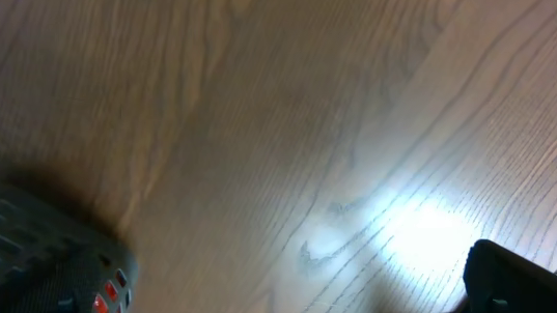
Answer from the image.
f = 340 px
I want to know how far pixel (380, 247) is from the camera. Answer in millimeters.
384 mm
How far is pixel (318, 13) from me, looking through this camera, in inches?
13 in
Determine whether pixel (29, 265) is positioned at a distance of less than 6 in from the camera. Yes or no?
No
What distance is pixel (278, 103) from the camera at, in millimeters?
349 mm
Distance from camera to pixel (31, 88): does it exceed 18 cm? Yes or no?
Yes
